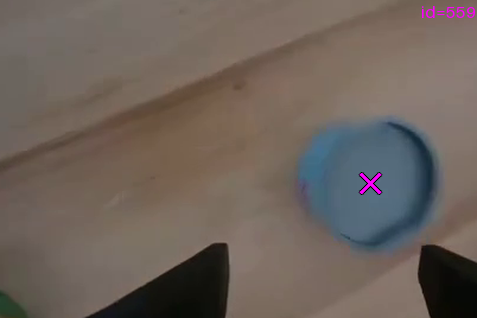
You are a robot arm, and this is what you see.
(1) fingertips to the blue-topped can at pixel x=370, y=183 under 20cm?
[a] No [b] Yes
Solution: b
